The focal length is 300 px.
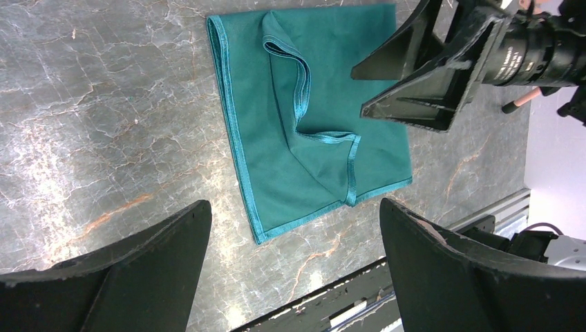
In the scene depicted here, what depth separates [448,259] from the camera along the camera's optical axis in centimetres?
8.1

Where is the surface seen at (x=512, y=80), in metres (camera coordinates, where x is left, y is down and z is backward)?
(-0.195, -0.078, -0.269)

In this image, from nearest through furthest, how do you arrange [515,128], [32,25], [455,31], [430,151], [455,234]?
[455,234] → [32,25] → [455,31] → [430,151] → [515,128]

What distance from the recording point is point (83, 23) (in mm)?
217

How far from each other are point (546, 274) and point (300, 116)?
259 mm

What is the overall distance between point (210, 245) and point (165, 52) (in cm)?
18.1

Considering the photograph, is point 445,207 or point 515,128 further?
point 515,128

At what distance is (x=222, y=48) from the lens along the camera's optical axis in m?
0.27

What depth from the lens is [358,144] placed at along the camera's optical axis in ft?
1.27

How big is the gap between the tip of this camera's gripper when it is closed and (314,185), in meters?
0.21

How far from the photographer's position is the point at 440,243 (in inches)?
3.46

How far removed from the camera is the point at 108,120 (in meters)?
0.23

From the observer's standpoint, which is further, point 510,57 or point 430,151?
point 430,151

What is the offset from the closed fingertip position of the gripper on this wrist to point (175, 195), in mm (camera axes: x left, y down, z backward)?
(108, 7, -121)

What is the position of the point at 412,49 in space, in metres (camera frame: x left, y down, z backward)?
(-0.122, -0.124, -0.314)

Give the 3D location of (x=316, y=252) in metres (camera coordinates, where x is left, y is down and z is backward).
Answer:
(-0.023, 0.108, -0.375)

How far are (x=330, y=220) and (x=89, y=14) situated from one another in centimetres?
31.1

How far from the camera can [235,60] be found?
11.03 inches

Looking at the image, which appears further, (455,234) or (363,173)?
(363,173)

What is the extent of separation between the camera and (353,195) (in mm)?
374

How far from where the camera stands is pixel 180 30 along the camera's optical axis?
25.3 centimetres

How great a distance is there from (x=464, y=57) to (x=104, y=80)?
0.28m

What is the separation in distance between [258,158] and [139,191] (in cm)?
11.3

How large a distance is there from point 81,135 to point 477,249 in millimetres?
262

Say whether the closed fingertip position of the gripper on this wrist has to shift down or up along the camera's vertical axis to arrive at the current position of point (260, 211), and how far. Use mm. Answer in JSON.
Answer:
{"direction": "down", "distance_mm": 28}

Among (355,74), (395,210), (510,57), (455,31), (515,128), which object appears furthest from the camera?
(515,128)

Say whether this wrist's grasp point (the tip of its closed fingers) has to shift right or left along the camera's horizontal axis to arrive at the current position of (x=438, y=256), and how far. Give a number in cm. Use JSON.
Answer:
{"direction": "right", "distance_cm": 4.3}
